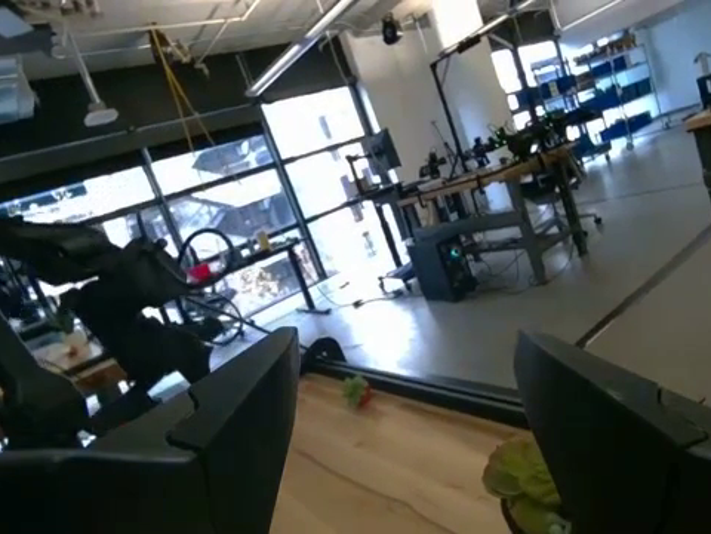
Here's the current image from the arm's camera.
Question: Say whether the point at (x=62, y=37) is located less than 2 meters from the camera that shot this. (yes/no)
Answer: no

Question: Say whether the point at (x=8, y=198) is located less than 6 meters from the camera that shot this. (yes/no)
Answer: yes

Question: Say whether the point at (x=554, y=49) is located less than 2 meters from the camera that shot this. (yes/no)
Answer: no

Question: Say whether the point at (x=437, y=395) is located less than 1 meter from the camera that shot this. (yes/no)
Answer: yes

Question: Say whether the point at (x=166, y=196) is located less than 8 meters from the camera that shot this. (yes/no)
Answer: yes

